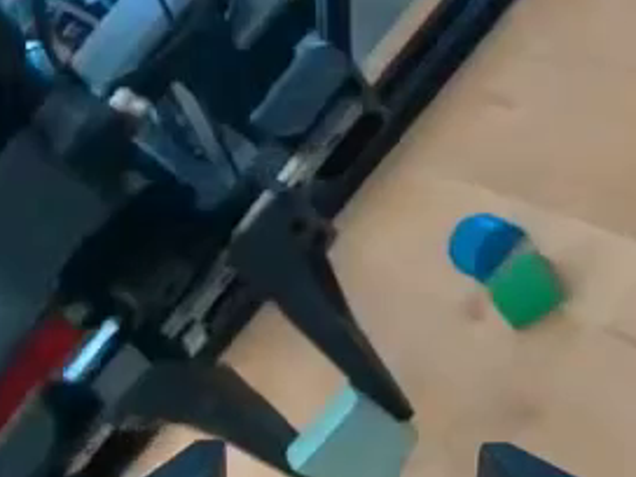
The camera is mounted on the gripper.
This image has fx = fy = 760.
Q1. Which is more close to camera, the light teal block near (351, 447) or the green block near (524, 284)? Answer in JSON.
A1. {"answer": "light teal block"}

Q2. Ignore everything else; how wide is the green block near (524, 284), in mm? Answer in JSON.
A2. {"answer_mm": 33}

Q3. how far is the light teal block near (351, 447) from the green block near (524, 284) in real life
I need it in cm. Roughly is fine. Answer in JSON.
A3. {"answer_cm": 19}

